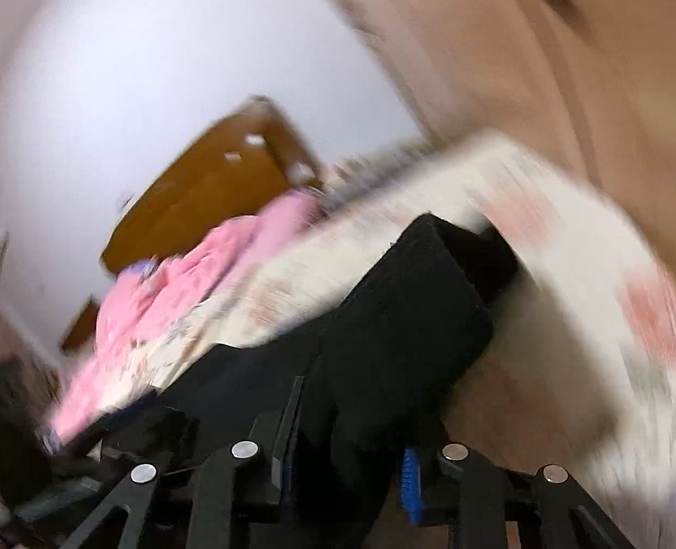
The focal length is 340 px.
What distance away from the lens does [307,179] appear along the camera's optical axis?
5.744 feet

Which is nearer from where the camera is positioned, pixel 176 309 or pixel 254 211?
pixel 176 309

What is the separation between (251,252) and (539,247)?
117.0cm

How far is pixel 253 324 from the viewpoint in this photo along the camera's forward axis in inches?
18.54

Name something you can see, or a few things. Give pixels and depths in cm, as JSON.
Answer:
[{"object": "wooden headboard", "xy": [214, 190], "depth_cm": 179.4}]

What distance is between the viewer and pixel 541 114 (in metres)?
0.28

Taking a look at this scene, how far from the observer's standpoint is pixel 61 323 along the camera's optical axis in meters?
2.72

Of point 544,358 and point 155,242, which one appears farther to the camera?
point 155,242

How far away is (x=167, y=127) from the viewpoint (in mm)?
1739

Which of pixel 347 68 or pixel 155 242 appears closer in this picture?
pixel 347 68

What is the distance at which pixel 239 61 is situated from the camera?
1531 millimetres

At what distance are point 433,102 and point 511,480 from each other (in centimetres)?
98.7

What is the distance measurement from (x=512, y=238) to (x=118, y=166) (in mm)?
2431

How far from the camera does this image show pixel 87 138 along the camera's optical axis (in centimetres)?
176.3

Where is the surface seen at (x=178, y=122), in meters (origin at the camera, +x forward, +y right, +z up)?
(1.724, -0.963, 0.943)

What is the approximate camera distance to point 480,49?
30.9 cm

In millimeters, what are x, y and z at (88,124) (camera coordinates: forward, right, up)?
(1710, -1756, 1113)

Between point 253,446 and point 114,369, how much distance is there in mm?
1343
